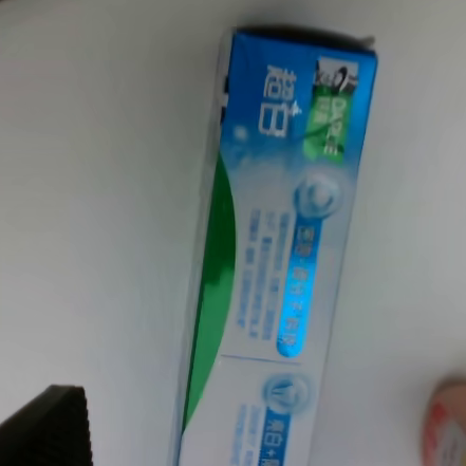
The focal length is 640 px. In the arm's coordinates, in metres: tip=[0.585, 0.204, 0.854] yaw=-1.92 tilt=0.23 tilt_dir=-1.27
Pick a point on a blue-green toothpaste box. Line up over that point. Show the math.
Blue-green toothpaste box: pixel (281, 266)
Spot straight below the gripper: (235, 272)
Gap right in the picture ≈ 0.015 m
Gap up in the picture ≈ 0.001 m
Picture right, in the arm's axes = (cos(yaw), sin(yaw)) = (cos(-1.92), sin(-1.92)) = (-0.342, -0.940)
Picture up, in the arm's axes = (-sin(yaw), cos(yaw)) = (0.940, -0.342)
Move = gap right * picture right + gap up * picture up = 0.015 * (-0.342, -0.940) + 0.001 * (0.940, -0.342) = (-0.004, -0.014) m
New position = tip + move = (0.585, 0.204) + (-0.004, -0.014) = (0.581, 0.190) m
Distance to move = sqrt((-0.004)^2 + (-0.014)^2) = 0.015 m
Already lined up (within 0.02 m)? 0.015 < 0.02, so yes
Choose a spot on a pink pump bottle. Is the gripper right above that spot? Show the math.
Pink pump bottle: pixel (455, 436)
Spot straight below the gripper: (235, 272)
Gap right in the picture ≈ 0.085 m
Gap up in the picture ≈ -0.073 m
Picture right, in the arm's axes = (cos(yaw), sin(yaw)) = (cos(-1.92), sin(-1.92)) = (-0.342, -0.940)
Picture up, in the arm's axes = (-sin(yaw), cos(yaw)) = (0.940, -0.342)
Move = gap right * picture right + gap up * picture up = 0.085 * (-0.342, -0.940) + (-0.073) * (0.940, -0.342) = (-0.098, -0.055) m
New position = tip + move = (0.585, 0.204) + (-0.098, -0.055) = (0.487, 0.149) m
Distance to move = sqrt((-0.098)^2 + (-0.055)^2) = 0.112 m
Lined up (within 0.02 m)? 0.112 >= 0.02, so no
